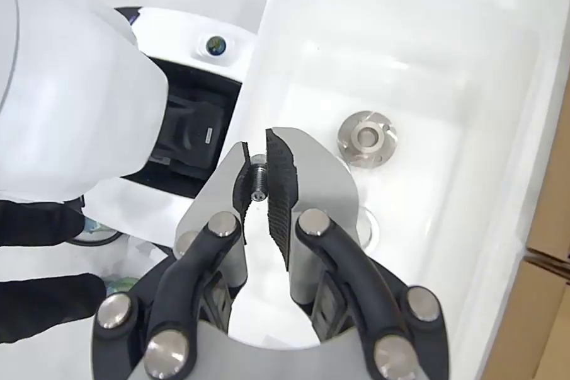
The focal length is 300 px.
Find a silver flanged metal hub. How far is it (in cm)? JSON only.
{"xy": [368, 138], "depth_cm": 28.1}
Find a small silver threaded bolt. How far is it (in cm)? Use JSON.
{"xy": [257, 176], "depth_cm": 12.4}
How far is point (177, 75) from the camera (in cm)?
75.9
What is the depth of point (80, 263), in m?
1.089
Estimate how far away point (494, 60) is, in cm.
28.0
